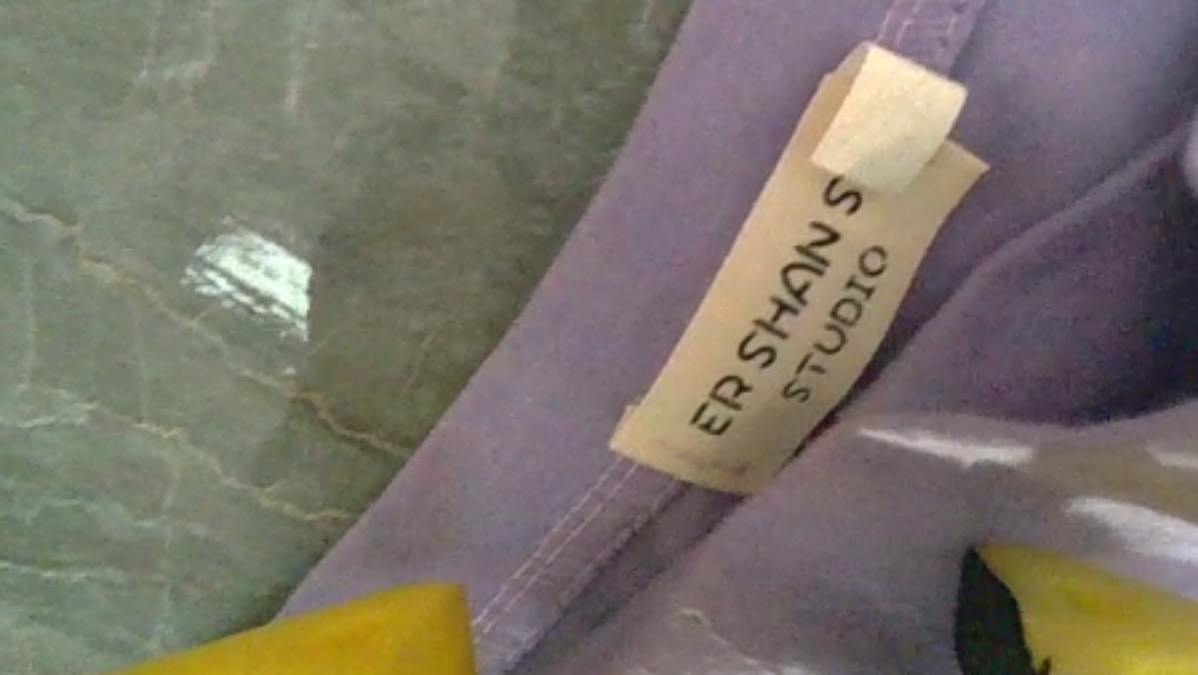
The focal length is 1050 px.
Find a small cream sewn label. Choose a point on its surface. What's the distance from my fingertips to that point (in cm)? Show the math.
Where the fingertips would meet: at (712, 604), depth ≈ 9.4 cm
Small cream sewn label: at (799, 308), depth ≈ 9.2 cm
Forward = object depth - fingertip depth = 9.2 - 9.4 = -0.2 cm
Right of the fingertips ≈ 0.8 cm
Down from the fingertips ≈ -2.7 cm
Distance = √(forward² + right² + down²) = √((-0.2)² + 0.8² + (-2.7)²) = 2.8 cm
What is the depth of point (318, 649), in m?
0.07
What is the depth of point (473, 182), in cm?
9.4
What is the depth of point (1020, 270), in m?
0.09
